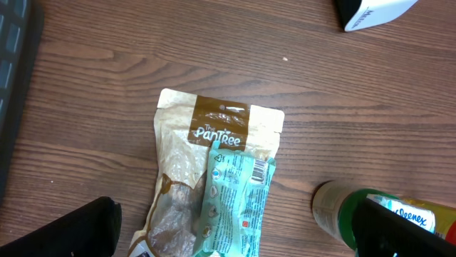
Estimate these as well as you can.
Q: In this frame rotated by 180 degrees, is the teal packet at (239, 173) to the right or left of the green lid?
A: Right
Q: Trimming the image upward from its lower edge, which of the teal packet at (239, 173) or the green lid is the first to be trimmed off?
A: The green lid
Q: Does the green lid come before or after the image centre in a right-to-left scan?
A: Before
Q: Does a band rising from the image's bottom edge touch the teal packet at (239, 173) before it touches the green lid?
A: No
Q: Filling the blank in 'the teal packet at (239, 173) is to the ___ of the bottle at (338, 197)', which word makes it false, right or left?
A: Right
